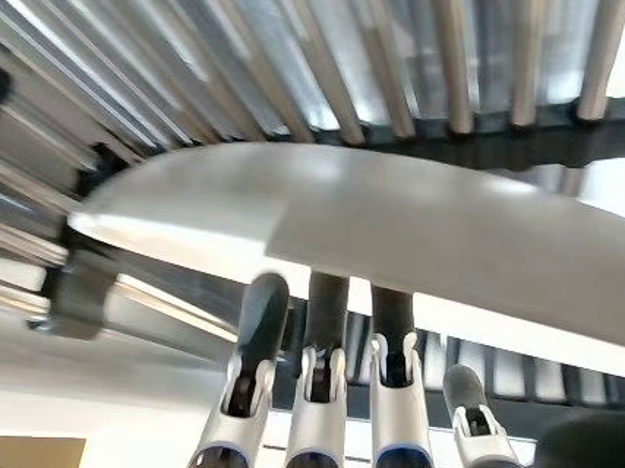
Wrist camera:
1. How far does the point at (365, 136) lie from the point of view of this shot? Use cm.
Maybe 13.1 cm.
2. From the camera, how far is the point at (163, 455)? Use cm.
Close to 38.5 cm.
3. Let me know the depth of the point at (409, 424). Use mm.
The point at (409, 424) sits about 71 mm away.
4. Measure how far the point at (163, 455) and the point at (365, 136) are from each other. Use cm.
Straight line: 36.5 cm.
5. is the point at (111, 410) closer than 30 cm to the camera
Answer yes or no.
Yes
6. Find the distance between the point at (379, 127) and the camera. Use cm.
Maybe 12.6 cm.
